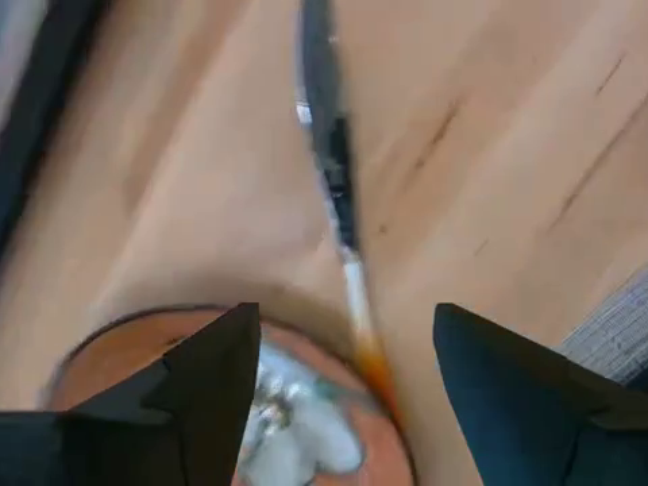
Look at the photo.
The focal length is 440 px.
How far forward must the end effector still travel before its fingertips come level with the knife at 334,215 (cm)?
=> 10
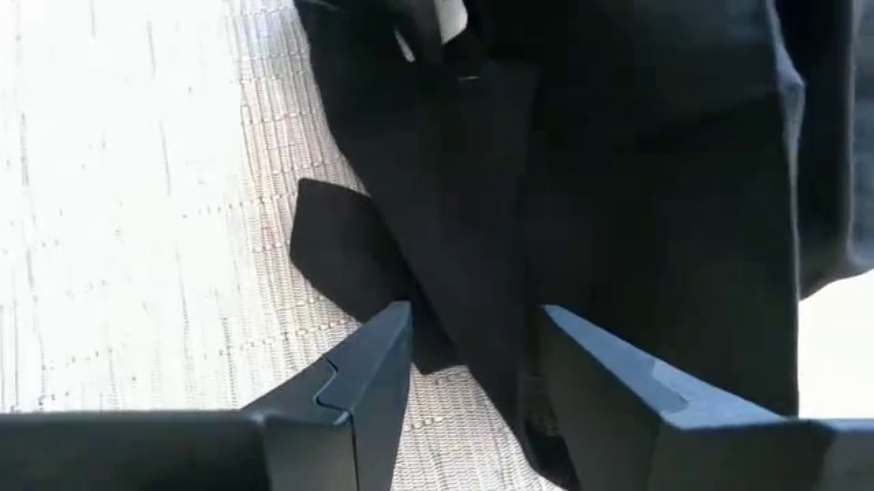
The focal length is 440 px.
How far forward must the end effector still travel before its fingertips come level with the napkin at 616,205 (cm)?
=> 6
